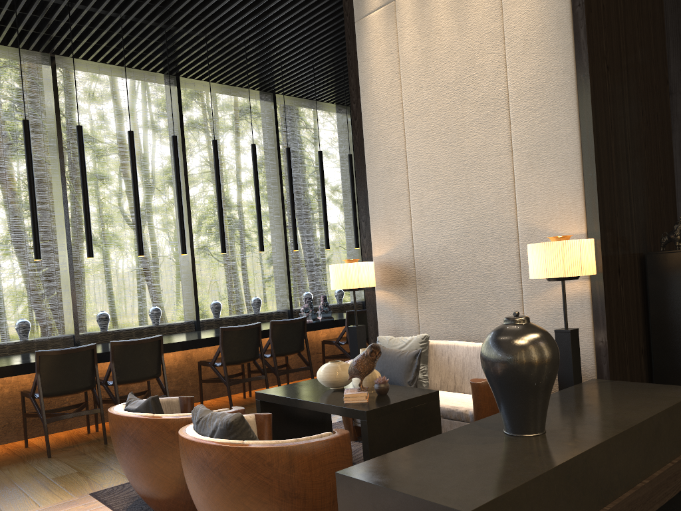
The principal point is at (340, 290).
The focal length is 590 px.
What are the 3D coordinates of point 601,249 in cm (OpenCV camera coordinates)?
(159, -25, 358)

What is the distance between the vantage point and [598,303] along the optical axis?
363cm

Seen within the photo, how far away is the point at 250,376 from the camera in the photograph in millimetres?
6321

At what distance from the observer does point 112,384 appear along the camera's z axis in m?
5.01

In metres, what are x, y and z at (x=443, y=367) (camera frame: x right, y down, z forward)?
(0.74, 0.55, 4.21)

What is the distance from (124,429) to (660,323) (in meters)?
3.34

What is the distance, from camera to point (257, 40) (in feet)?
22.0

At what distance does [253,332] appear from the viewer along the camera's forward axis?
5.84 m

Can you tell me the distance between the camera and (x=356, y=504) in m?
2.02

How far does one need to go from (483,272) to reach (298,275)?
2087 centimetres

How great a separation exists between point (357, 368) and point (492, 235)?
1.59m

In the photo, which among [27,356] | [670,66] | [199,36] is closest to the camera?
[27,356]

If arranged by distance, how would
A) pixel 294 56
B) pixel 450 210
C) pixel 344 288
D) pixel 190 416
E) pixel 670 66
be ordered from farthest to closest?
1. pixel 294 56
2. pixel 670 66
3. pixel 344 288
4. pixel 450 210
5. pixel 190 416

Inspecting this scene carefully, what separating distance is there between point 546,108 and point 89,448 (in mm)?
4234

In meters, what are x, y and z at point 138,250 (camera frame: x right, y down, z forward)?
(-2.04, -0.40, 5.94)

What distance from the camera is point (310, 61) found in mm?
7464

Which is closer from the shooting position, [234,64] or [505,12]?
[505,12]

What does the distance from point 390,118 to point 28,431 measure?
4.14 metres

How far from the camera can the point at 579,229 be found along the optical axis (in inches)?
145

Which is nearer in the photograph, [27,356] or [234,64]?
[27,356]

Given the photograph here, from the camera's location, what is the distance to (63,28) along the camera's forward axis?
6.46m

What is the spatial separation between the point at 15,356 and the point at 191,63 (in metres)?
4.03

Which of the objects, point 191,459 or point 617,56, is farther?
point 617,56
